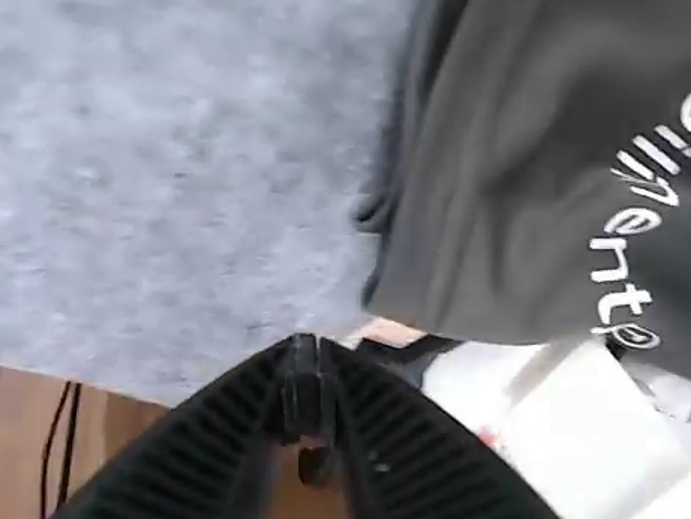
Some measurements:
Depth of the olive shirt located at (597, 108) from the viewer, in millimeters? 173 millimeters
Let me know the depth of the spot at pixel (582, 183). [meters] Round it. 0.19 meters
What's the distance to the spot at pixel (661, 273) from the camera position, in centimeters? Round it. 22 centimeters
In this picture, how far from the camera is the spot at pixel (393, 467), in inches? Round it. 4 inches
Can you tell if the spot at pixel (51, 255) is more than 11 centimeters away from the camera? yes
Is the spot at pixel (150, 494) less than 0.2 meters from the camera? yes
